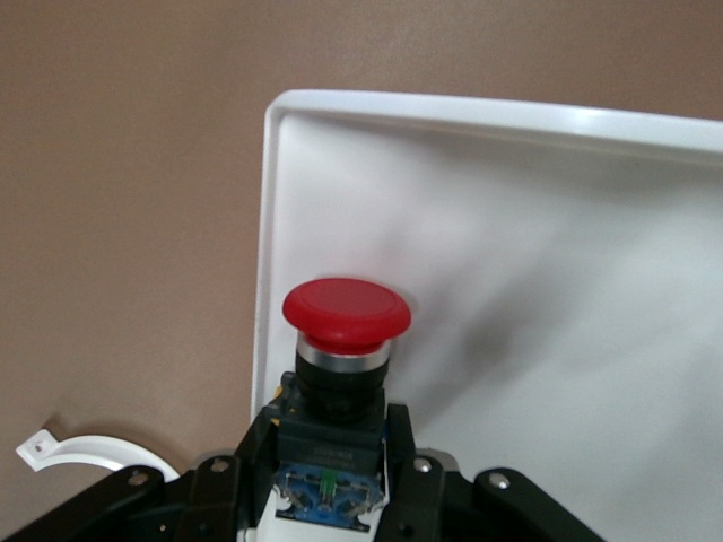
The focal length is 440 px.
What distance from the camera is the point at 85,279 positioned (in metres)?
0.328

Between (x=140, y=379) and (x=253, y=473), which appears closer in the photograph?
(x=253, y=473)

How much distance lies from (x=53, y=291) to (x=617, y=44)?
16.49 inches

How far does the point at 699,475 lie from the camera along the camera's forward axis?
0.160m

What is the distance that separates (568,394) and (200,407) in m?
0.290

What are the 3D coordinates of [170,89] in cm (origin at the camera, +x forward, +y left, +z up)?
(27.9, 12.5, 11.8)

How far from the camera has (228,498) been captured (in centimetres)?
10.2

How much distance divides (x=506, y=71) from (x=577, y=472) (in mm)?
215

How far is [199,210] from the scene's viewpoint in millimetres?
302

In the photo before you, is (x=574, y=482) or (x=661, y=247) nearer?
(x=661, y=247)

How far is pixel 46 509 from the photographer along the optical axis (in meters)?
0.404

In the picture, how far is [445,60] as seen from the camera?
257 mm

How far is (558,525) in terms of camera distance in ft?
0.305

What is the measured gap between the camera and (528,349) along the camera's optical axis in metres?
0.155

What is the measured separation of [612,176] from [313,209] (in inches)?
3.62

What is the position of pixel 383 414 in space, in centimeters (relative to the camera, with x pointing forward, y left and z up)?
(13.9, -0.6, -4.5)

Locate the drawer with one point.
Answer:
[541,226]

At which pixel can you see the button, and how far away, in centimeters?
(345, 340), 12.5 centimeters

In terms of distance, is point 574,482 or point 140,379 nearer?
point 574,482
